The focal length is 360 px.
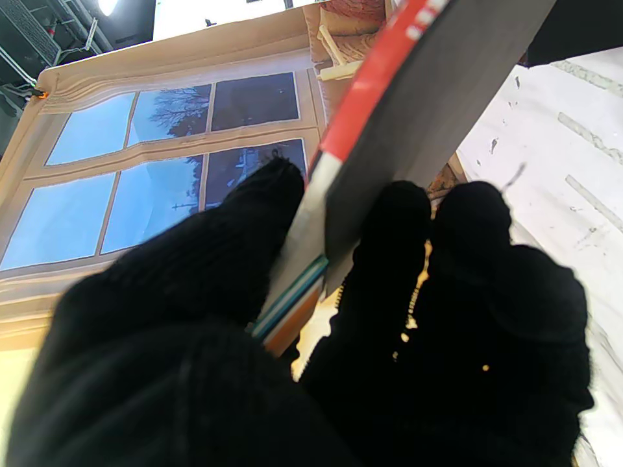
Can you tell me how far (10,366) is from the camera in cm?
56.4

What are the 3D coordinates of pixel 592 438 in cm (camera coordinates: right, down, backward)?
(27.1, 19.9, -33.9)

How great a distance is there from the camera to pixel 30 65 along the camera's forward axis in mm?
2550

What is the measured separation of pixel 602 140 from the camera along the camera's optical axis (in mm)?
272

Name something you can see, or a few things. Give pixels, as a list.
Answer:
- bat (407, 91)

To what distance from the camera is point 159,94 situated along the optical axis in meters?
0.977

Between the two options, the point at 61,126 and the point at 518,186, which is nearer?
the point at 518,186

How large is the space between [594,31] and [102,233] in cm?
77.6

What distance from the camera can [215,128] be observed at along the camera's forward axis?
86.0cm

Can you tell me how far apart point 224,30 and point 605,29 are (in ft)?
3.548

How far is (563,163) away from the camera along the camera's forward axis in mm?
320

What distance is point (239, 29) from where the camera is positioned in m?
1.073

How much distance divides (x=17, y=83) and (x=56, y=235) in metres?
2.731

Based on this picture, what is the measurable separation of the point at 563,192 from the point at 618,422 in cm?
20.8

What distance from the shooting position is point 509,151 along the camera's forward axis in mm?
401

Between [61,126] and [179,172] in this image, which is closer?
[179,172]

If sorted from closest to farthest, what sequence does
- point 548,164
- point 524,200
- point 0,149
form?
point 548,164, point 524,200, point 0,149

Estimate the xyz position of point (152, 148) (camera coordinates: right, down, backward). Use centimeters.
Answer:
(-38.0, -20.2, -83.9)
